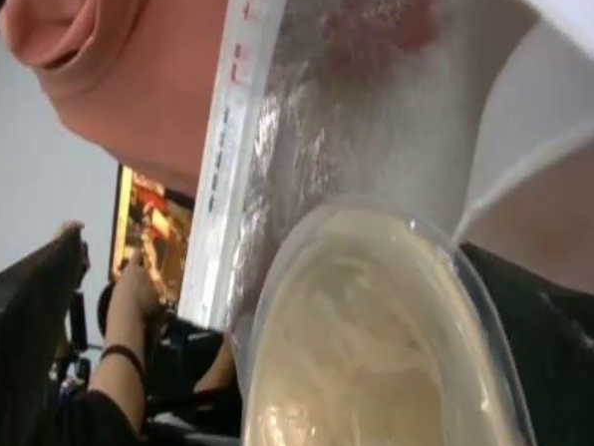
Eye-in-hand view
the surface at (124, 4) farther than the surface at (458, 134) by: 11 cm
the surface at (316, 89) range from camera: 33 cm
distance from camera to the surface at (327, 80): 33 cm
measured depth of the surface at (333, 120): 34 cm
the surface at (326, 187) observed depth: 35 cm
